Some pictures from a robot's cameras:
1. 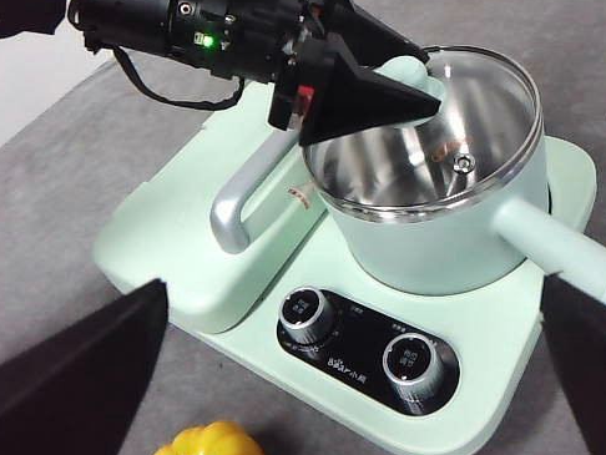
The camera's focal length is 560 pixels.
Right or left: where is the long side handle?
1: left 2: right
2
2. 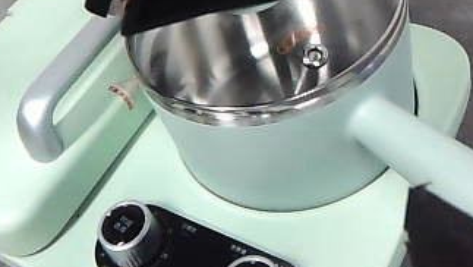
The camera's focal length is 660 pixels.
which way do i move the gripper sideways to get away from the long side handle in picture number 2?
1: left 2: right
1
